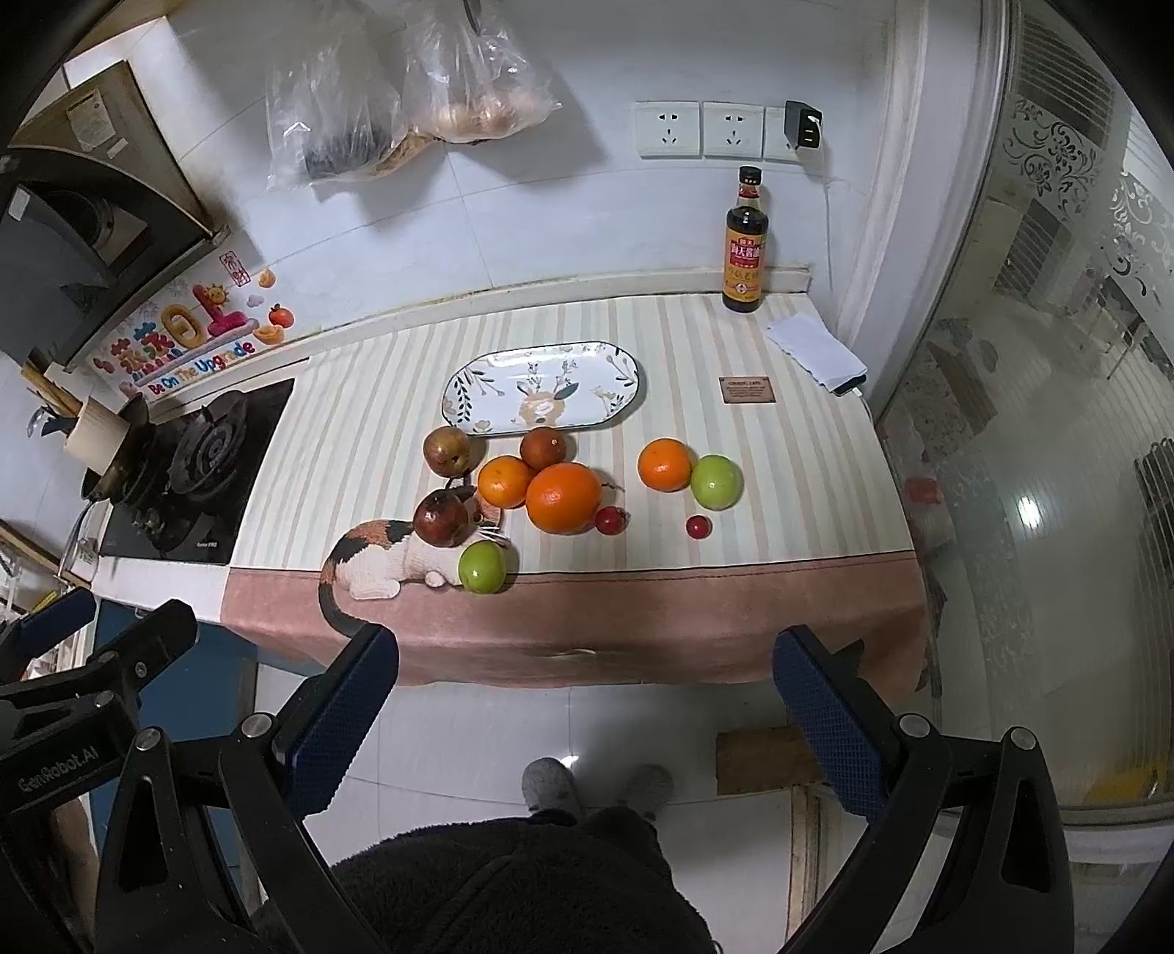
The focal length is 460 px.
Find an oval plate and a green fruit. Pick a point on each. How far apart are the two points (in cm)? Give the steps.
Oval plate: at (548, 385), depth ≈ 63.4 cm
Green fruit: at (715, 481), depth ≈ 48.4 cm
Difference across the image ≈ 24.2 cm
Depth difference = 63.4 - 48.4 = 15.0 cm
Distance = √(difference across the image² + depth difference²) = √(24.2² + 15.0²) = 28.5 cm
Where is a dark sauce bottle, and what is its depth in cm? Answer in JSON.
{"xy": [748, 223], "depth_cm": 52.9}
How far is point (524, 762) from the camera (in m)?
1.076
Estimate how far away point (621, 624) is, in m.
0.467
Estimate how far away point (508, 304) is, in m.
0.736
